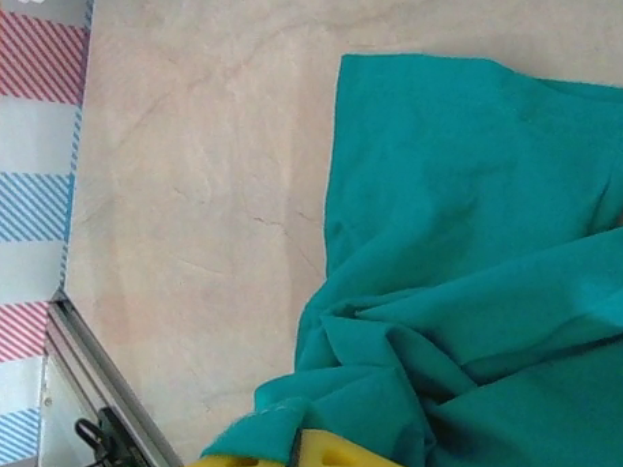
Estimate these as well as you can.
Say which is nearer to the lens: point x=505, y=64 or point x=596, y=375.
point x=596, y=375
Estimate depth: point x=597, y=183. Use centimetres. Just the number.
18.6
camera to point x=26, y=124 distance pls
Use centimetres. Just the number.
60.1
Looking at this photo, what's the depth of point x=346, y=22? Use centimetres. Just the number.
29.0
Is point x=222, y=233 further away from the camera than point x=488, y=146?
Yes
